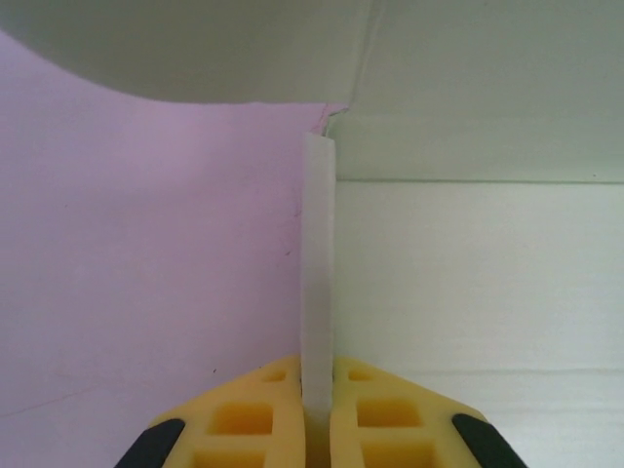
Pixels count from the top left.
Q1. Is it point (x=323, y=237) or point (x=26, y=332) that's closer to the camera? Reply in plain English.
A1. Pretty sure it's point (x=323, y=237).

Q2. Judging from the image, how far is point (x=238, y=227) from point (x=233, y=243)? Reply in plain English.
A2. Roughly 0.5 cm in a straight line.

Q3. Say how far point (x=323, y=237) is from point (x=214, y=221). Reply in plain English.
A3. About 4.7 cm apart.

